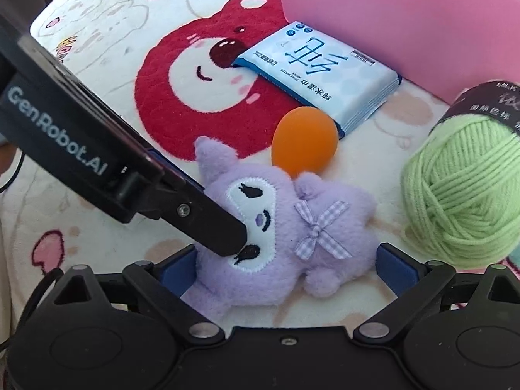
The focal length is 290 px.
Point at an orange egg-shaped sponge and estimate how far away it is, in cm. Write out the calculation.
Position in the image: (304, 141)
Edge pixels: (277, 126), (332, 159)
Size in pixels = √((332 − 277)² + (159 − 126)²) = 64 px
Real size ≈ 4.0 cm
Distance from the camera = focal length × real size / size in pixels = 290 × 4.0 / 64 = 18.1 cm
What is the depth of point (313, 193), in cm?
13.2
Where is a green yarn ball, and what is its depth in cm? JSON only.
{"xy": [473, 196], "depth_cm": 10.2}
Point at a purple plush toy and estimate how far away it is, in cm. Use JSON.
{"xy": [283, 224], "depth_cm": 12.5}
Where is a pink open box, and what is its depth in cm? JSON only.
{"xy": [425, 23], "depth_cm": 16.4}
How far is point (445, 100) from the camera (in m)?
0.20
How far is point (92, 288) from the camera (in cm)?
6.4
